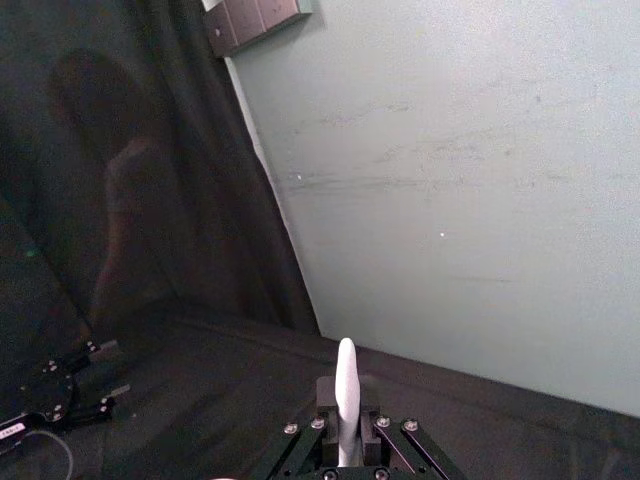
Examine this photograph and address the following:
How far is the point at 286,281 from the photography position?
0.974 m

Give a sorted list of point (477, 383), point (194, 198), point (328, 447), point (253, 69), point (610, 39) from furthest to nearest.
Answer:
point (194, 198), point (253, 69), point (610, 39), point (477, 383), point (328, 447)

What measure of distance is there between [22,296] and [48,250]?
9.6 cm

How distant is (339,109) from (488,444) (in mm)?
596

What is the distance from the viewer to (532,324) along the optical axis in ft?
2.262

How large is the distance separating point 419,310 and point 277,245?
359mm

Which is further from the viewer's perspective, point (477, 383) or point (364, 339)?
point (364, 339)

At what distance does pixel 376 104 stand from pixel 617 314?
1.675 feet

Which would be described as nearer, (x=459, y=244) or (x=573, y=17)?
(x=573, y=17)

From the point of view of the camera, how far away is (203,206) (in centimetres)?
91.5

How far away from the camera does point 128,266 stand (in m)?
0.868

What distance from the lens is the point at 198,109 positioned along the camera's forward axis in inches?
33.80

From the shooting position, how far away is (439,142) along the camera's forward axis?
65.4 centimetres

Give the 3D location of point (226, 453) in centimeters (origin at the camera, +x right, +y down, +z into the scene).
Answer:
(-10.4, 23.7, 43.6)

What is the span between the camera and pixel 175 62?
82.1cm

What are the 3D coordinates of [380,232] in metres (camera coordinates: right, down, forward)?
(0.125, -0.017, 0.813)

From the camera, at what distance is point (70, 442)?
0.510 meters

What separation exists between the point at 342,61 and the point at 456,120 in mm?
233

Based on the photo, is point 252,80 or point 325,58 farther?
point 252,80

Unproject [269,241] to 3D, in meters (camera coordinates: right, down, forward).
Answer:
(-0.120, 0.002, 0.948)

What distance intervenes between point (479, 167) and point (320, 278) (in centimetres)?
49.1

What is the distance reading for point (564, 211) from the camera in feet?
1.900

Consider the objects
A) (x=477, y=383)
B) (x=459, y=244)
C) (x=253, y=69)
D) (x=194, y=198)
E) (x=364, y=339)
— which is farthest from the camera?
(x=364, y=339)
